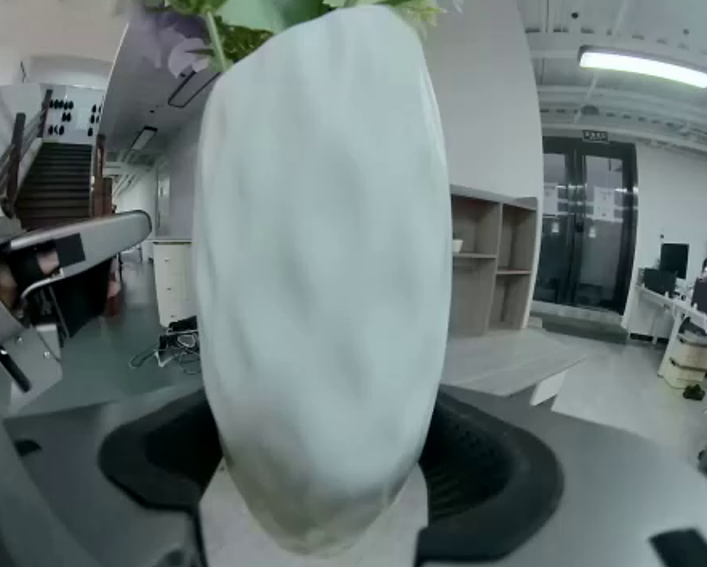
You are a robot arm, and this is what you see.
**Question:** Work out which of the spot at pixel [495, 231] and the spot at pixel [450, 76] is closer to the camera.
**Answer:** the spot at pixel [495, 231]

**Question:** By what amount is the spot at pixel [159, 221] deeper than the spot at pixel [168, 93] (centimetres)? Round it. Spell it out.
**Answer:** one hundred seventy centimetres

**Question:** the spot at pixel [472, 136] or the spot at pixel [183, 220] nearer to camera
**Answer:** the spot at pixel [472, 136]

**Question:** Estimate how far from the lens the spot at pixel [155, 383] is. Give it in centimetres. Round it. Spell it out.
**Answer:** one hundred one centimetres

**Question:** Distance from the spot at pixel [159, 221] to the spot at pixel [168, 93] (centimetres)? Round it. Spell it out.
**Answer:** two hundred fifty-two centimetres

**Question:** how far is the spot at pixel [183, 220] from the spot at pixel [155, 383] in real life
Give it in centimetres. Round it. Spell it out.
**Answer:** two hundred ninety-five centimetres

